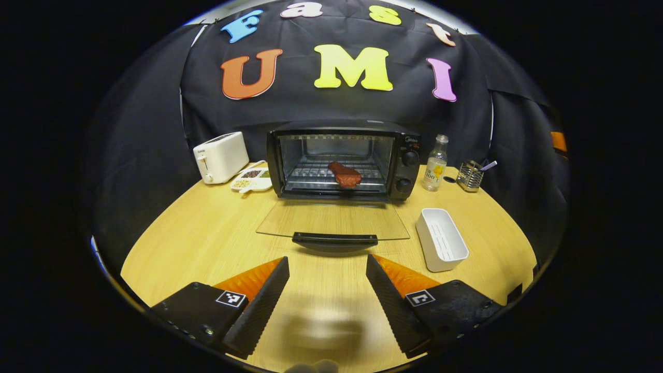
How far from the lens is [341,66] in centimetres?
51.1

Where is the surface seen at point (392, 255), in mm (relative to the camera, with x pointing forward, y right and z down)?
(260, 113, 133)

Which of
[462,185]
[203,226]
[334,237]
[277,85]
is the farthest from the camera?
[277,85]

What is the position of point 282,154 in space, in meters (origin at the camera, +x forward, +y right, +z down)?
(0.369, -0.111, -0.097)

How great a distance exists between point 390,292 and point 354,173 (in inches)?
13.20

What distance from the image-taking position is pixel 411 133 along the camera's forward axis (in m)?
0.299

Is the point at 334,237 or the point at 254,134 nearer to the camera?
the point at 334,237

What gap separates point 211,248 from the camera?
0.258 m

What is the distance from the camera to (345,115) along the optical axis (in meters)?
0.625

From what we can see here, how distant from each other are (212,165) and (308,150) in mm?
343

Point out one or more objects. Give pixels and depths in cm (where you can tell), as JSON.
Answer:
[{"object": "electric oven", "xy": [342, 160]}, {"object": "door handle", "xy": [334, 239], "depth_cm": 24.9}]

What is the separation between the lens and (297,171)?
460 mm

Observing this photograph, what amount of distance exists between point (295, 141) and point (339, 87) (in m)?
0.360

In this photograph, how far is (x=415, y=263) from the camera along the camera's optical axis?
237 millimetres

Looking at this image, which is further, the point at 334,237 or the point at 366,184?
the point at 366,184

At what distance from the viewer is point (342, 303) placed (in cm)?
18.5

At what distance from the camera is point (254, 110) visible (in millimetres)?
589

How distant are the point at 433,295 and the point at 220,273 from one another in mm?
312
